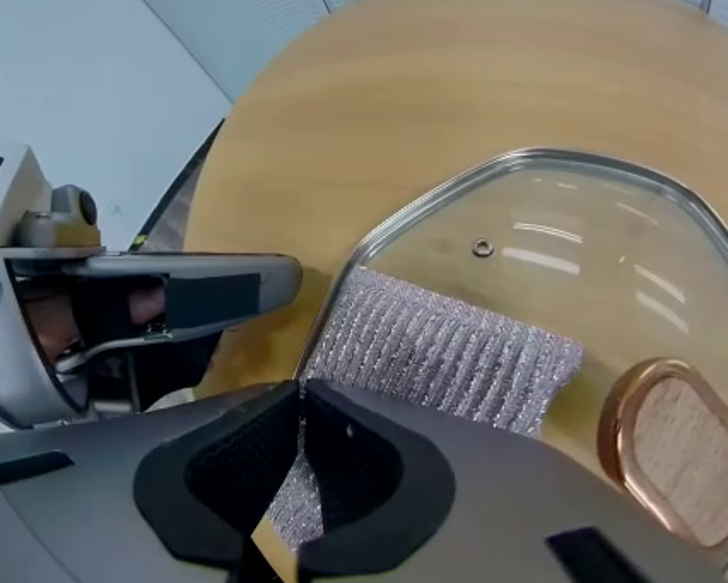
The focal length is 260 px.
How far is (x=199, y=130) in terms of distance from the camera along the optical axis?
50.50 inches

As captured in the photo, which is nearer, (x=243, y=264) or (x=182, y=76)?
(x=243, y=264)

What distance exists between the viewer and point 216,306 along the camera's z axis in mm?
88

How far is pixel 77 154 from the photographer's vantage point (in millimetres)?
771

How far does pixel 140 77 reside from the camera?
79.6cm

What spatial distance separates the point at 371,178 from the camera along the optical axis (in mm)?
171

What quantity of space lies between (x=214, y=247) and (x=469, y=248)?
0.193m

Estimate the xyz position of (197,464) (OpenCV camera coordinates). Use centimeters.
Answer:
(-3.8, 4.4, 4.9)

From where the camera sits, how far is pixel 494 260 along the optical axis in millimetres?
133

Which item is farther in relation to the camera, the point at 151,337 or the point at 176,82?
the point at 176,82

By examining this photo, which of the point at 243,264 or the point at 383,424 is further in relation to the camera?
the point at 243,264

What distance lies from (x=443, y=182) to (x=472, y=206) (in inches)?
1.03

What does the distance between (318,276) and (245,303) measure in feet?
0.209

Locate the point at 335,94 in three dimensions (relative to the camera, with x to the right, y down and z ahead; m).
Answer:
(-0.020, -0.199, 0.218)

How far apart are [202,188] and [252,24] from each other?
3.657 feet

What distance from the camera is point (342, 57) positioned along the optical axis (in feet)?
0.807

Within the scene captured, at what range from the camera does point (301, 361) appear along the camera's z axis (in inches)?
5.34
